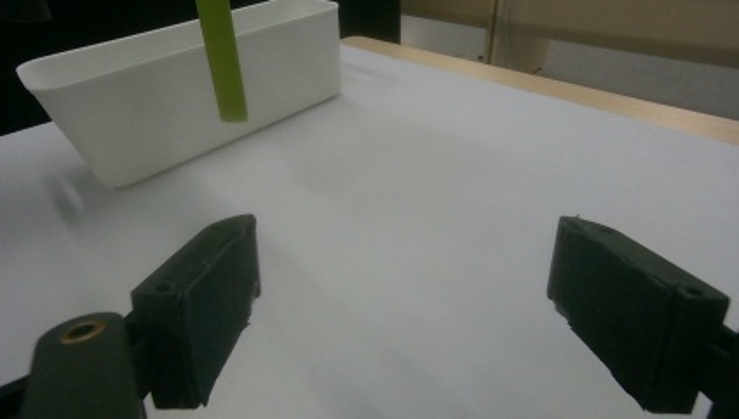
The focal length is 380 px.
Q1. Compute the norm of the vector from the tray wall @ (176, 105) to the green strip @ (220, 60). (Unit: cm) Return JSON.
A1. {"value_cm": 17.6}

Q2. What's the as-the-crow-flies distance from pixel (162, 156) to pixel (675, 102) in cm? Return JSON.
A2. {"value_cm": 216.2}

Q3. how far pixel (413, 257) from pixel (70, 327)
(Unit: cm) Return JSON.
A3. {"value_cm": 20.2}

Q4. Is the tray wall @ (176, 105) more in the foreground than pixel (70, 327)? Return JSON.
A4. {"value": false}

